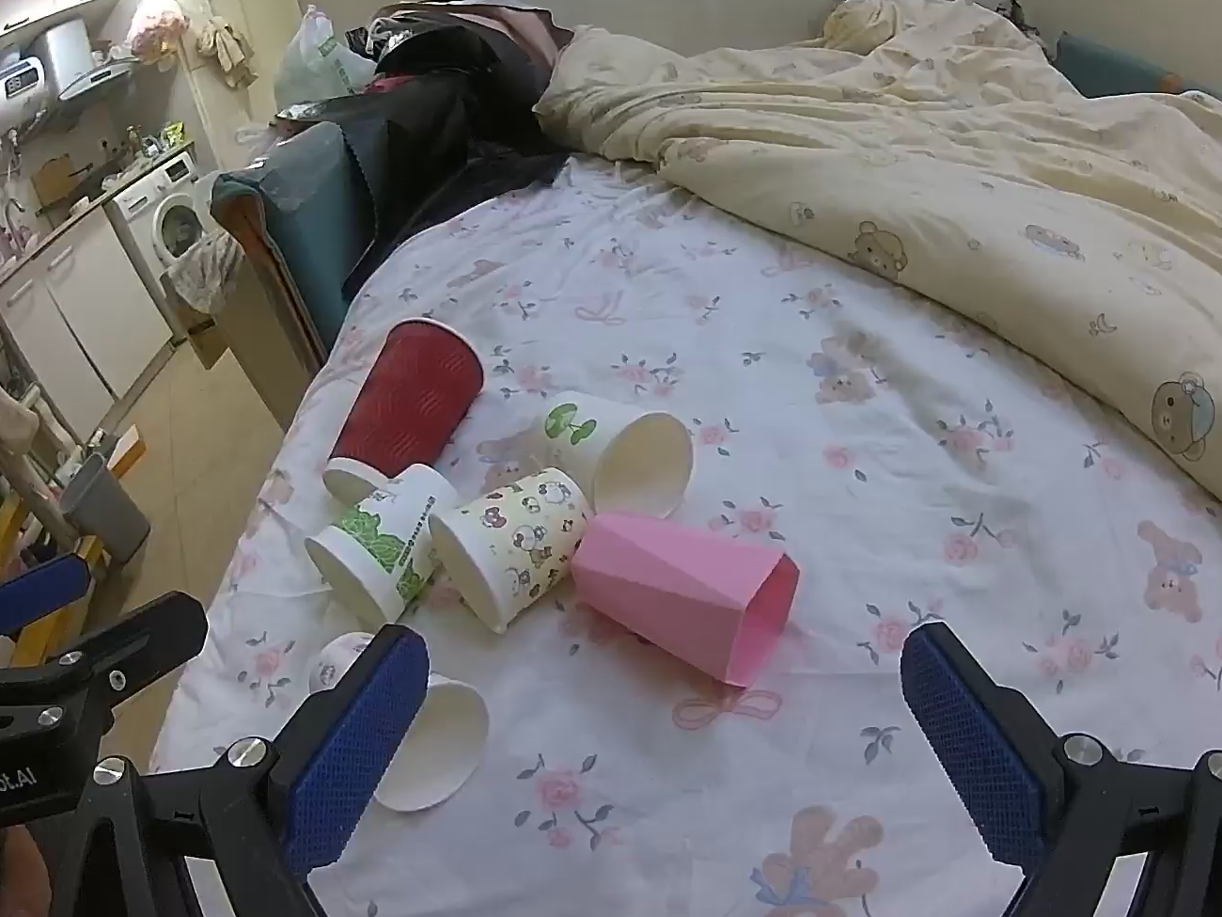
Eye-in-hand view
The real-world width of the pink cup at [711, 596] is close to 5.7 centimeters.
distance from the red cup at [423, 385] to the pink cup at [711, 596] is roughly 25.5 centimeters
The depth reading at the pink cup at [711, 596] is 23.4 centimeters.
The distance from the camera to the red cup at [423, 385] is 37.3 centimeters.
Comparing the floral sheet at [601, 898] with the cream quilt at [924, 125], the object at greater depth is the cream quilt.
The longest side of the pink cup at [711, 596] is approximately 10.8 centimeters.
